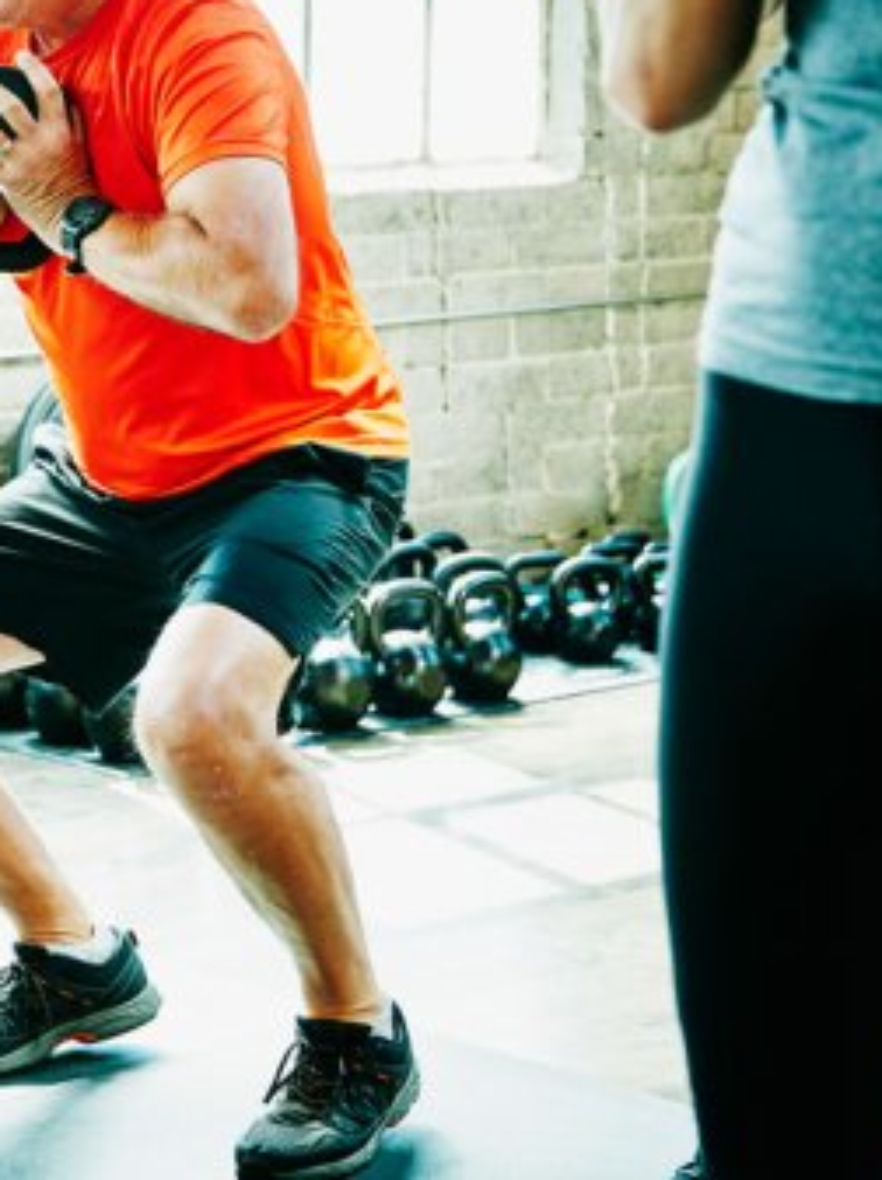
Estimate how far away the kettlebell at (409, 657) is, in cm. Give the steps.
Edges: (399, 578), (410, 719)
True span ~ 26.4 cm
Span in pixels = sqrt((410 - 399)**2 + (719 - 578)**2) = 141 px
Focal length ~ 2990 px
Depth = focal length * true span / span in pixels = 2990 * 26.4 / 141 = 559.8 cm
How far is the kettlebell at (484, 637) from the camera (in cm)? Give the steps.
Edges: (480, 568), (490, 706)
True span ~ 26.5 cm
Span in pixels = sqrt((490 - 480)**2 + (706 - 568)**2) = 138 px
Depth = focal length * true span / span in pixels = 2990 * 26.5 / 138 = 574.2 cm
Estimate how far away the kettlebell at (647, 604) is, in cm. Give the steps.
Edges: (654, 543), (642, 649)
True span ~ 22.2 cm
Span in pixels = sqrt((654 - 642)**2 + (649 - 543)**2) = 107 px
Depth = focal length * true span / span in pixels = 2990 * 22.2 / 107 = 620.4 cm
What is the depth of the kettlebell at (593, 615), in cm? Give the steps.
Edges: (589, 552), (589, 664)
True span ~ 23.0 cm
Span in pixels = 664 - 552 = 112 px
Depth = focal length * true span / span in pixels = 2990 * 23.0 / 112 = 614.0 cm
